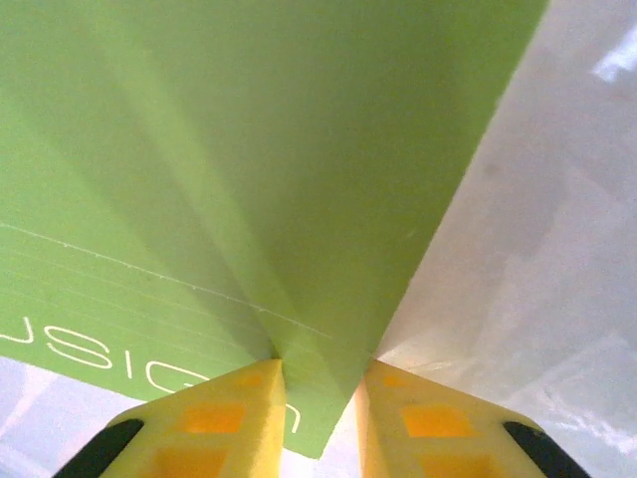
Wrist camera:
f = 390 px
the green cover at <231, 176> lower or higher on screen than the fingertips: Higher.
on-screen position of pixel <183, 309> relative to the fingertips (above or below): Above.
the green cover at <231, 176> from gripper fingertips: 54mm.
